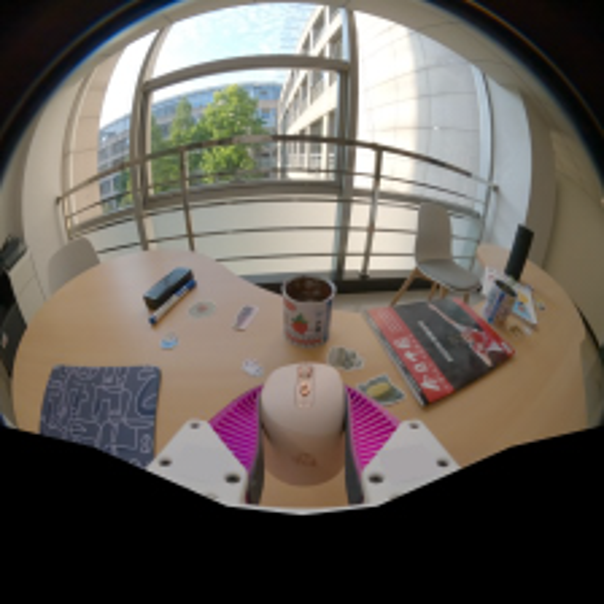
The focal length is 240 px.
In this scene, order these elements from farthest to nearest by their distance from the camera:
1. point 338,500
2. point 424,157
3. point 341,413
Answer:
1. point 424,157
2. point 338,500
3. point 341,413

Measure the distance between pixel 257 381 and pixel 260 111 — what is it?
1.62 meters

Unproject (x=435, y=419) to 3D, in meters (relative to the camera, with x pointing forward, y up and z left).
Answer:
(0.243, -0.155, -0.174)

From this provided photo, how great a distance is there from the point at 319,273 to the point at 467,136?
7.087 feet

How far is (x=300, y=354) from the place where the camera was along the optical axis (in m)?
0.34

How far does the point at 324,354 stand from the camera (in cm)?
34.1

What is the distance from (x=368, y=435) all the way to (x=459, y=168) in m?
2.22

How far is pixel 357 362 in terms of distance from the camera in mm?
330

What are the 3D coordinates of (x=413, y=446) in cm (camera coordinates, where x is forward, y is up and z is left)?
(7.7, -6.2, -4.7)

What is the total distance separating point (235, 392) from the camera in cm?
28.1

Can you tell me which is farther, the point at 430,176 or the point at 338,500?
the point at 430,176

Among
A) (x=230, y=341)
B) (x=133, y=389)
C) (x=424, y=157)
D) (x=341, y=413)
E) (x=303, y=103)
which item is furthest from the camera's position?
(x=424, y=157)

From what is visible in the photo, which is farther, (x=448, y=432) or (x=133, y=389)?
(x=133, y=389)

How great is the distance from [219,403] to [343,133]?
1683 mm

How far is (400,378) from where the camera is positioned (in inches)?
11.94

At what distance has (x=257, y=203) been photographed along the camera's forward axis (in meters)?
1.51

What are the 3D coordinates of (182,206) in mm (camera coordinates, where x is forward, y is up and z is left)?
(1413, 670, 849)

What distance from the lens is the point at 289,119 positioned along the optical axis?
4.030 ft

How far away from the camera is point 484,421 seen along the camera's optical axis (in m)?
0.22

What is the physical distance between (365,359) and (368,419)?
235 mm

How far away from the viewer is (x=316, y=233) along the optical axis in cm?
172.7

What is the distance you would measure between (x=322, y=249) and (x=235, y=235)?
667 millimetres

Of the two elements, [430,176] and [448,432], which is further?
[430,176]
